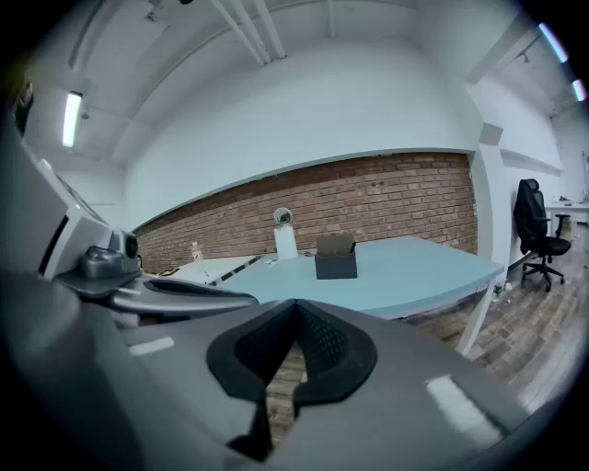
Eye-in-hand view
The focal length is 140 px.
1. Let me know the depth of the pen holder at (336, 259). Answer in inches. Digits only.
19.6
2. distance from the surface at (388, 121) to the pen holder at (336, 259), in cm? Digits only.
110.6
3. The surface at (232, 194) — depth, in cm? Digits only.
121.9
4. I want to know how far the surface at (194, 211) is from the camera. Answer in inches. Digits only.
53.3
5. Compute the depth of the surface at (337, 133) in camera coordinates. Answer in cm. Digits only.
85.0
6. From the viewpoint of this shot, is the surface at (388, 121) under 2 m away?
Yep
